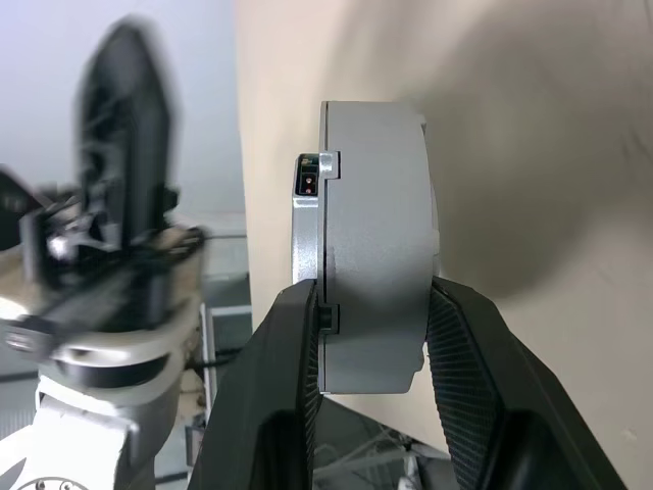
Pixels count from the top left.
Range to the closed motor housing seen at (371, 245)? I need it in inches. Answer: 3.5 inches from the camera.
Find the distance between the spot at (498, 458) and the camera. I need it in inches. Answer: I'd say 2.4 inches.
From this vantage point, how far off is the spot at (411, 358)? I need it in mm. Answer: Roughly 96 millimeters from the viewpoint.
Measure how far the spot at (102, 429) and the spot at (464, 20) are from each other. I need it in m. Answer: Close to 0.220 meters.
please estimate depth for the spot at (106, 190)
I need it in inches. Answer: The spot at (106, 190) sits about 5.0 inches away.
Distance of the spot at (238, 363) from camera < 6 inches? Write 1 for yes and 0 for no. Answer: 1
